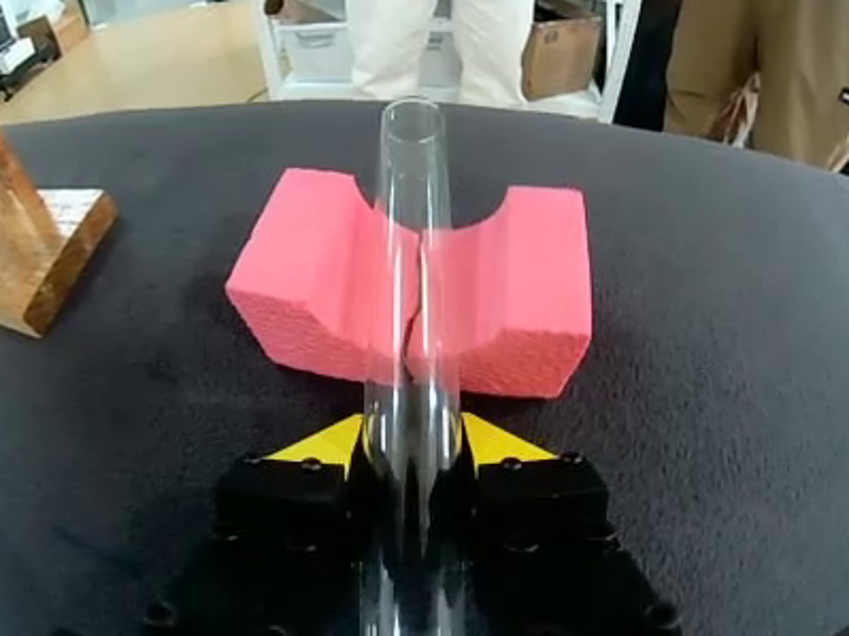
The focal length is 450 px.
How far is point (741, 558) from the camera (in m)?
0.079
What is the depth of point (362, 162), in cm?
18.4
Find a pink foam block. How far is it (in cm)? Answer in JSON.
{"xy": [518, 266], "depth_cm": 9.6}
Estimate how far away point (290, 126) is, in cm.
20.4
